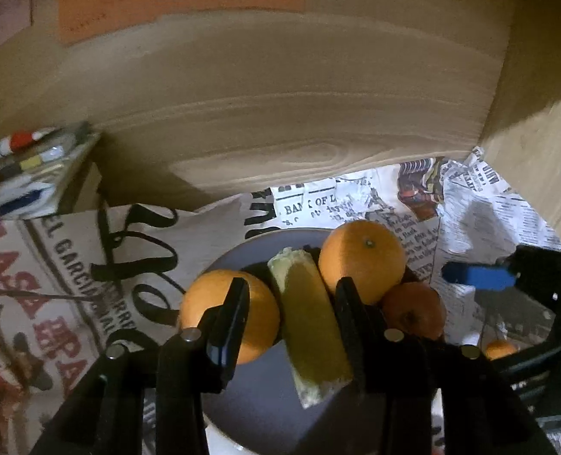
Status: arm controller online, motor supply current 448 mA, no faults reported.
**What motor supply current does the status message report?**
448 mA

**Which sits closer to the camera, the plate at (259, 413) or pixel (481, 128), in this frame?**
The plate at (259, 413)

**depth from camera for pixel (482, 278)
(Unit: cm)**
14.4 cm

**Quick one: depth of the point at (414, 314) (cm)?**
14.5 cm

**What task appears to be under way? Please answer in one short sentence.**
A robotic gripper appears to be picking up or placing produce-like items on a plate.

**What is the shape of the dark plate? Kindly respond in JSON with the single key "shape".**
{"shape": "round"}

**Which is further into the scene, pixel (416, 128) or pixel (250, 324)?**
Pixel (416, 128)

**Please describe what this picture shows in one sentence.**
A dark plate holding several round orange or reddish items and a long yellow-green item rests on a surface covered with printed paper or cloth, with black gripper parts in the foreground and a wooden panel behind.

